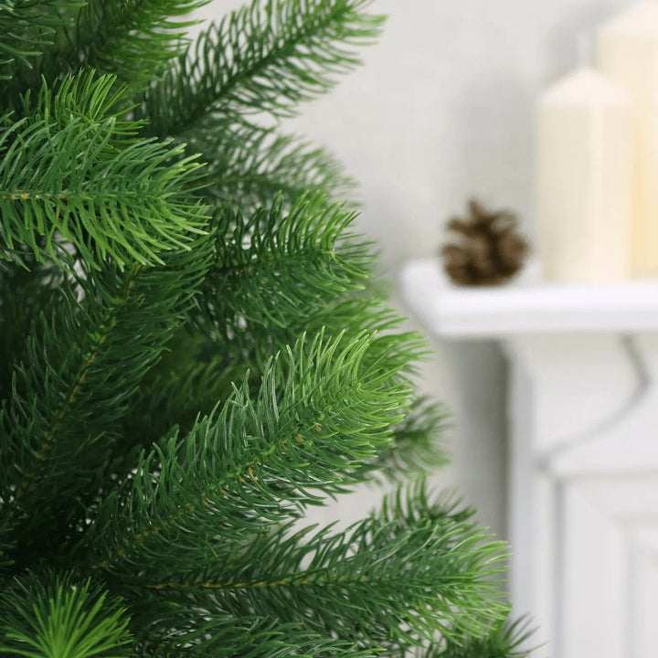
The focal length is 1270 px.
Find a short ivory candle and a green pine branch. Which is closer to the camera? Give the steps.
Short ivory candle: at (585, 180), depth ≈ 87.4 cm
Green pine branch: at (354, 578), depth ≈ 50.2 cm
Compare the depths: 50.2 < 87.4
Closer to the camera: green pine branch
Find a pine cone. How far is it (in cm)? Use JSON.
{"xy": [484, 247], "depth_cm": 89.2}
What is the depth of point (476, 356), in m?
0.999
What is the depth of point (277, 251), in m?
0.502
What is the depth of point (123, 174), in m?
0.462
